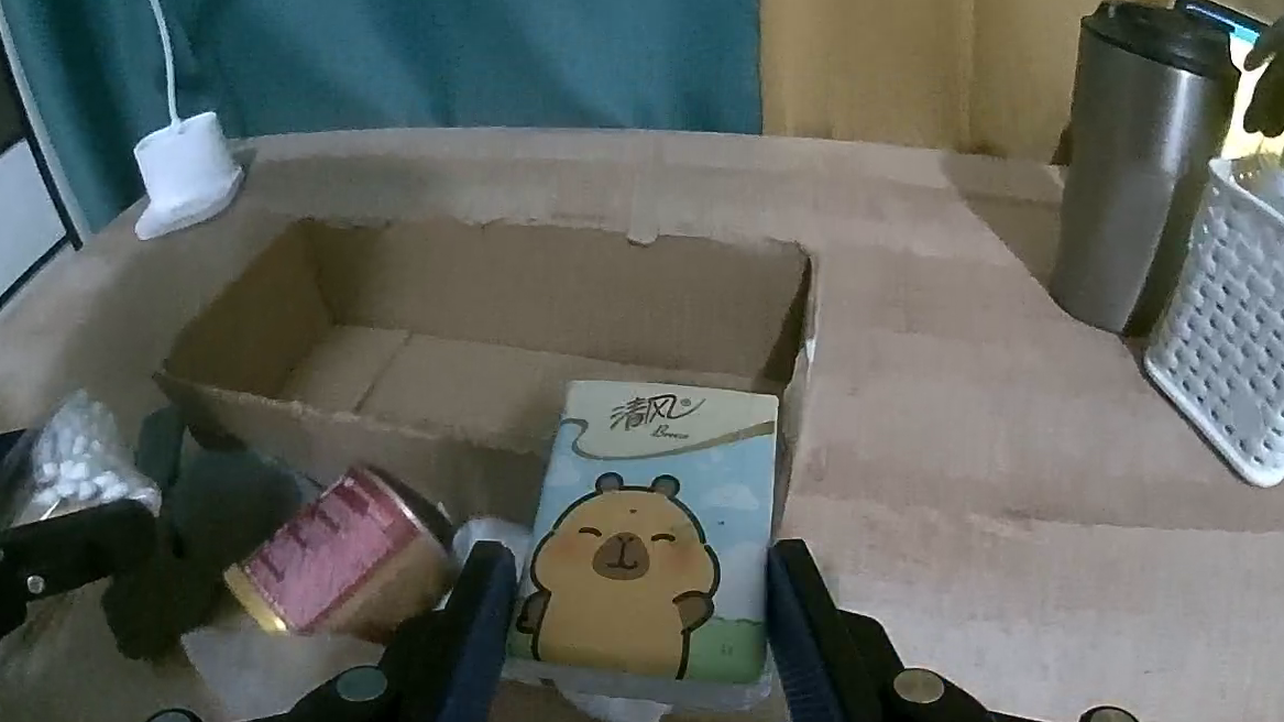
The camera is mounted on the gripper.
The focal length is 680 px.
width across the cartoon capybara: 3.3 cm
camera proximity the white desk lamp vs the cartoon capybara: the cartoon capybara
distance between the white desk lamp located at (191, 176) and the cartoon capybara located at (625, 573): 58.5 cm
